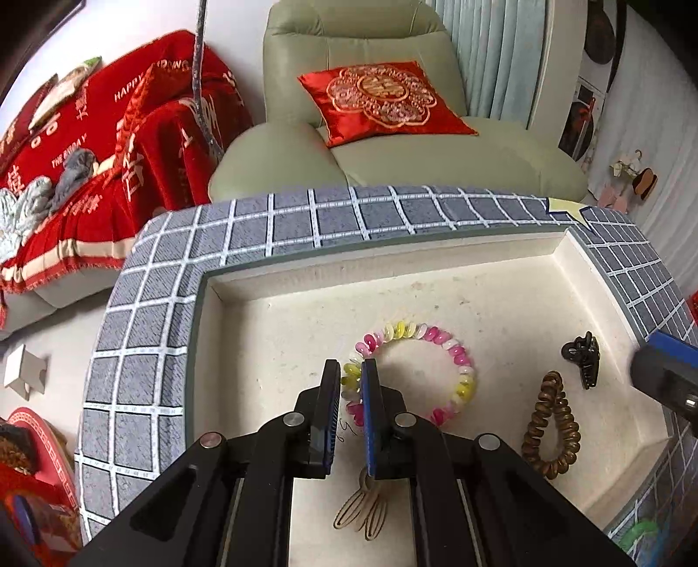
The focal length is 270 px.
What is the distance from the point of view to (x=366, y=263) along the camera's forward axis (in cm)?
16.5

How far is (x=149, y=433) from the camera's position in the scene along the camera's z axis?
0.372 ft

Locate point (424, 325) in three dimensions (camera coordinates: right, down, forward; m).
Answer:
(0.043, 0.016, 0.155)

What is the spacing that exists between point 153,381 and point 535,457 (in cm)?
22.8

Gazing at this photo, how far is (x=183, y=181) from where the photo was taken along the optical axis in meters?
0.519

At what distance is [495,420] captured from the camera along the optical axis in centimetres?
12.1

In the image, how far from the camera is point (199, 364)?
117mm

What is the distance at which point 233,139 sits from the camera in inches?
33.77

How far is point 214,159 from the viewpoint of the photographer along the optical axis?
1.726 ft

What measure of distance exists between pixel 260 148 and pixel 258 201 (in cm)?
31.6

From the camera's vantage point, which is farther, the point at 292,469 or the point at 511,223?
the point at 511,223

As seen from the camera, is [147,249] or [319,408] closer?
[319,408]

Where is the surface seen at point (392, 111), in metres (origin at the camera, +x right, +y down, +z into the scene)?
(0.102, -0.475, 0.560)

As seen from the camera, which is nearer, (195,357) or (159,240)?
(195,357)

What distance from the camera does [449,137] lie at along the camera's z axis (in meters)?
0.565

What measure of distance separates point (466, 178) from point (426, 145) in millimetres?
144

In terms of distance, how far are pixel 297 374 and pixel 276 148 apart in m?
0.482

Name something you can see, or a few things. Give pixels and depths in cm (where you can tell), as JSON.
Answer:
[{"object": "brown spiral hair tie", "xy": [554, 431]}, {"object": "red-covered sofa", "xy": [98, 131]}, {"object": "cream tray", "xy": [279, 279], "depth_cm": 16.0}, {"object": "red cushion", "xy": [384, 98], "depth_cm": 56.2}, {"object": "green armchair", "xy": [392, 144], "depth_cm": 53.7}, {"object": "pink-and-yellow bead bracelet", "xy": [458, 353]}]
